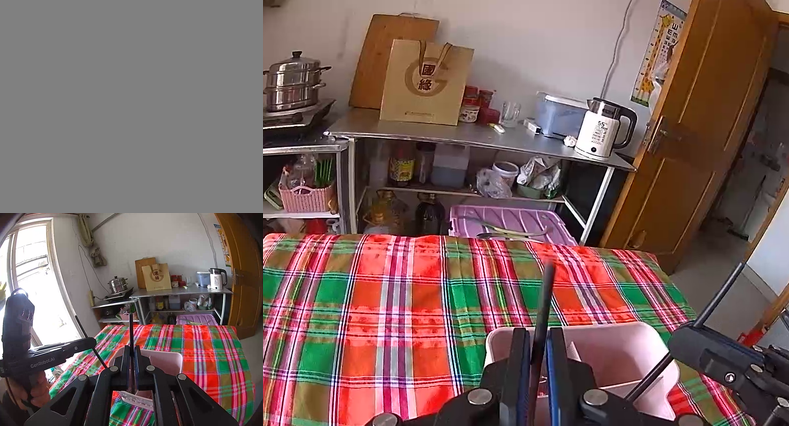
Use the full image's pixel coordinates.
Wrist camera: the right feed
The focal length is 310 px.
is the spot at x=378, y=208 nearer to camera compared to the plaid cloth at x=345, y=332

No.

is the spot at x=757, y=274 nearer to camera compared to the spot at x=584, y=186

No.

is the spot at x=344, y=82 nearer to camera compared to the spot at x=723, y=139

Yes.

